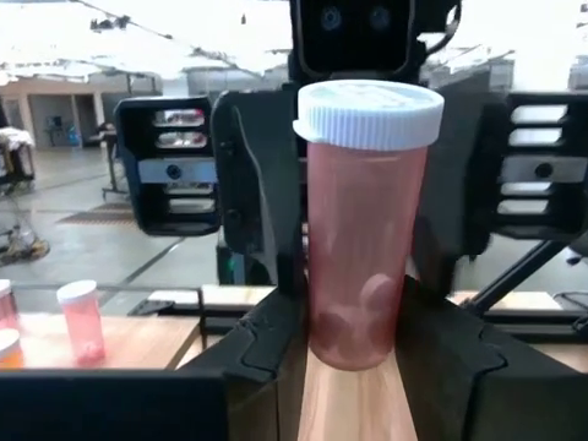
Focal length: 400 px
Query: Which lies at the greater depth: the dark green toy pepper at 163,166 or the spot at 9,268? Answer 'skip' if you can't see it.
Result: skip
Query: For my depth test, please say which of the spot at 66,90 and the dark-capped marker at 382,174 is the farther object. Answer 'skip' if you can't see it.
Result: skip
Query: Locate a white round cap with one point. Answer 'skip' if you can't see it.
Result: 371,119
